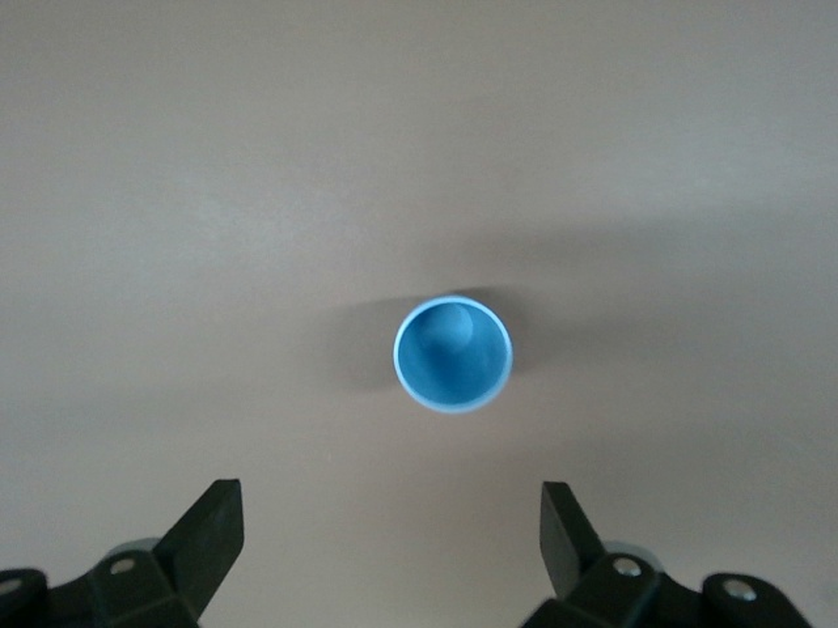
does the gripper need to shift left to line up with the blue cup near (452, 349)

No.

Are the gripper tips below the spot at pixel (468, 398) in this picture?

Yes.

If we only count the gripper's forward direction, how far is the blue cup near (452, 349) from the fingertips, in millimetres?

About 274 millimetres, forward only.

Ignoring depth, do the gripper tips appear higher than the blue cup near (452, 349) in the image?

No.

